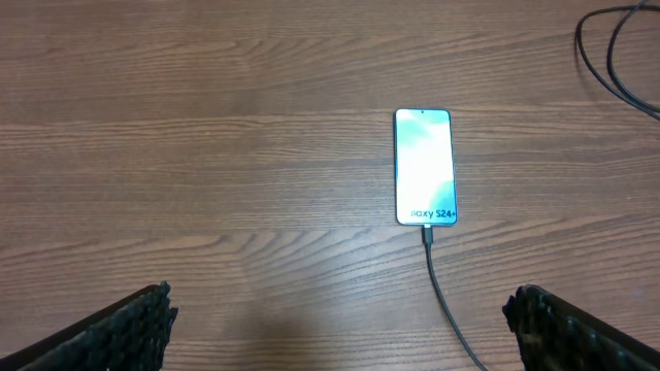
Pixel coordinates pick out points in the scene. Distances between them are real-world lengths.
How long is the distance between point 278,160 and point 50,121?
0.319 m

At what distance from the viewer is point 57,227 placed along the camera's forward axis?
1.354 feet

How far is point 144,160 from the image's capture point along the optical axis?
1.435 feet

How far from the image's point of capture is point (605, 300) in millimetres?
400

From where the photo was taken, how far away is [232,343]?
1.248 ft

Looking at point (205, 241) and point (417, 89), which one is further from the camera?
point (417, 89)

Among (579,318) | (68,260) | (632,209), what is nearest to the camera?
(579,318)

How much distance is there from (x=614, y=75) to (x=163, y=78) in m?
0.646

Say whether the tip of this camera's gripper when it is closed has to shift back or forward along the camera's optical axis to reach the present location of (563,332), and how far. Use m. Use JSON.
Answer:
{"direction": "back", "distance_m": 0.022}

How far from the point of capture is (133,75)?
0.470 m

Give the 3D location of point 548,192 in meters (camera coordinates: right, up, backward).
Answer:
(0.283, -0.008, -0.434)

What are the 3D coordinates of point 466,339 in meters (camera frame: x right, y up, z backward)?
(0.157, -0.178, -0.386)

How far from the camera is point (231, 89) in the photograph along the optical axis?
0.466 metres

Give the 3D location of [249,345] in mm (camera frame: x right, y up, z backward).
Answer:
(-94, -182, -380)

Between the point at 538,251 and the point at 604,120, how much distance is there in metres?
0.220

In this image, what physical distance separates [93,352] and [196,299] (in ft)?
1.184

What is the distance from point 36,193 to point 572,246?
2.241 ft

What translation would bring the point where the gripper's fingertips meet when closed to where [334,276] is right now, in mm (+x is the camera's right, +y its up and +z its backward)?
(5, -75, -307)

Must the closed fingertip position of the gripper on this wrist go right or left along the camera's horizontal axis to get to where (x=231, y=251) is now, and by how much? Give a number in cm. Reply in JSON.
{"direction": "left", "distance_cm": 12.0}

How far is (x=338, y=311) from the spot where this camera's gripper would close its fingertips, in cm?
31.7

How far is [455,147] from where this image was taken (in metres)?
0.449

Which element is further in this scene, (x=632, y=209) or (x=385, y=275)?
(x=632, y=209)

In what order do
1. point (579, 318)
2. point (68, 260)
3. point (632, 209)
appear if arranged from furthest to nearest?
point (632, 209) → point (68, 260) → point (579, 318)

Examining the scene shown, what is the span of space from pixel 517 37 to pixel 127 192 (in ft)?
1.937

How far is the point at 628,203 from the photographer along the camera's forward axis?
1.419ft

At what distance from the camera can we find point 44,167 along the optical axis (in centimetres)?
43.3

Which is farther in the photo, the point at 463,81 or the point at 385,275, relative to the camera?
the point at 463,81
